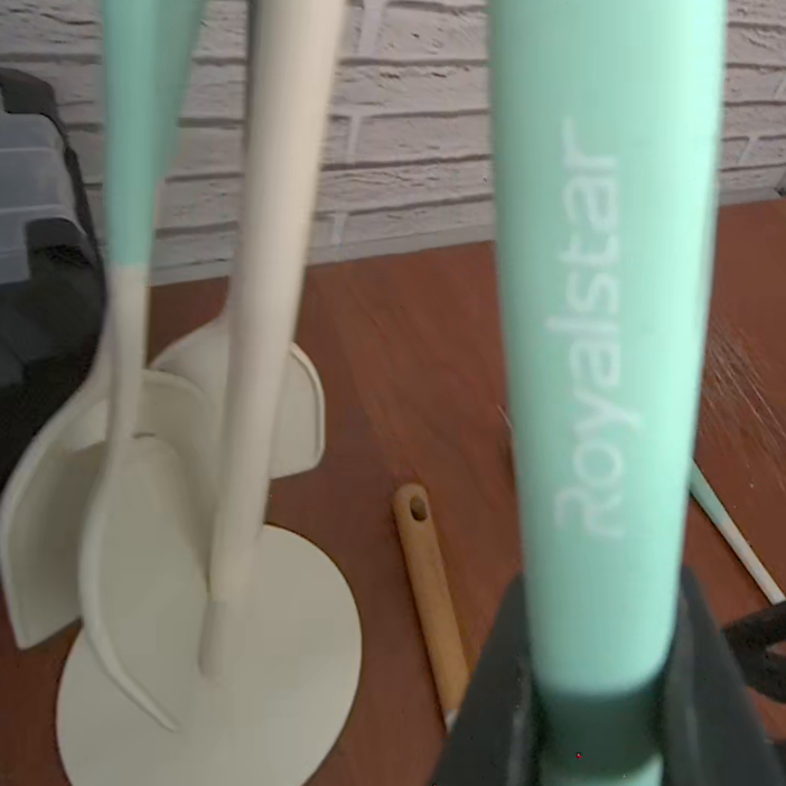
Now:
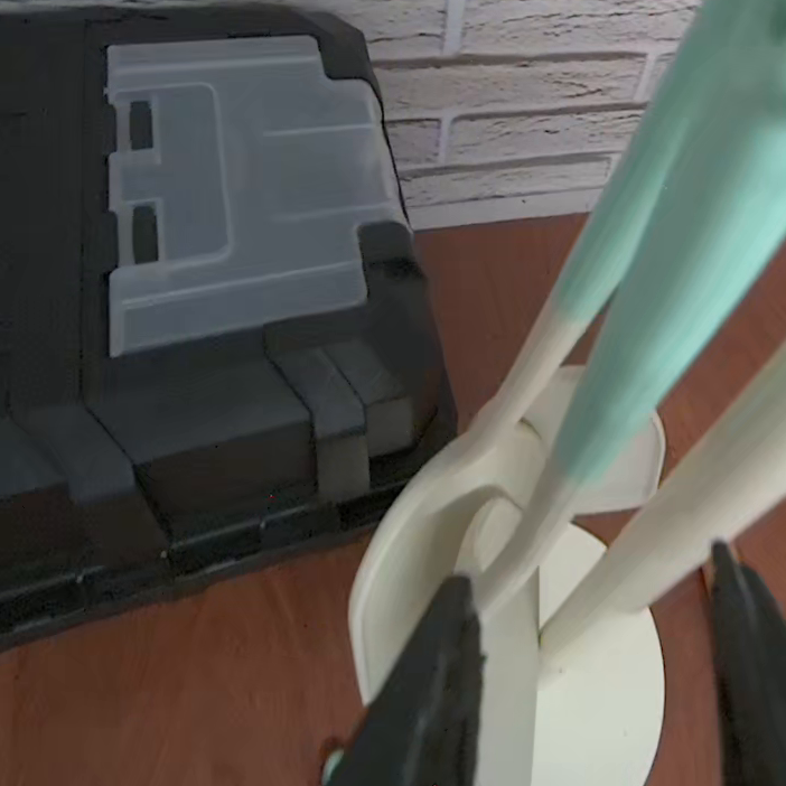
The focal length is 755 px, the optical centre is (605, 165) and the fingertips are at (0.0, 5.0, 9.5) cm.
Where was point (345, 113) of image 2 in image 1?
[22, 138]
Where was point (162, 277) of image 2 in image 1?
out of view
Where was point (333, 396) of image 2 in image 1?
out of view
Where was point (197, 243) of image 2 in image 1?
out of view
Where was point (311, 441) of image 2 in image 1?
out of view
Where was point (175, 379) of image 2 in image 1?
out of view
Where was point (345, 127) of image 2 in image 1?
[21, 148]
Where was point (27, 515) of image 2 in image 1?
out of view
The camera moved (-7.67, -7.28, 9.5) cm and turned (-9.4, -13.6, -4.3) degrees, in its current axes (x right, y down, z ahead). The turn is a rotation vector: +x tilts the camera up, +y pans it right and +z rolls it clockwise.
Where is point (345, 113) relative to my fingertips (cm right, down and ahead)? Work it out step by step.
Match in image 1: (22, 138)
Lens distortion: small
Without the rotation = (22, 138) rotated by (9.4, 13.6, 4.3) degrees = (266, -9)
Parallax in y = -9 − 113 = -122 px
Pixels from centre = -9 − 165 = -174 px
Depth = (focal length × move down − pixels from centre × move ahead) / parallax = (755 × (-7.28) − (-174) × 9.5) / (-122) = (-5496.4 − (-1653)) / (-122) = -3843.4 / (-122) = 31.5 cm
Right of the camera ≈ -10.9 cm
Down from the camera ≈ -2.0 cm
Offset = (right, down, depth) − fingertips = (-10.9, -2.0, 31.5) − (0.0, 5.0, 9.5) = (-10.9, -7.0, 22.0) cm
If I closed now, would that point be between the fingertips? no
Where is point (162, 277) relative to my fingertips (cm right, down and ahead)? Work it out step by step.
Match in image 1: out of view, so can't triangulate
Depth by eye ≈ 25.7 cm
Right of the camera ≈ -15.1 cm
Down from the camera ≈ 3.5 cm
Offset = (right, down, depth) − fingertips = (-15.1, 3.5, 25.7) − (0.0, 5.0, 9.5) = (-15.1, -1.5, 16.2) cm
If I closed now, would that point be between the fingertips? no
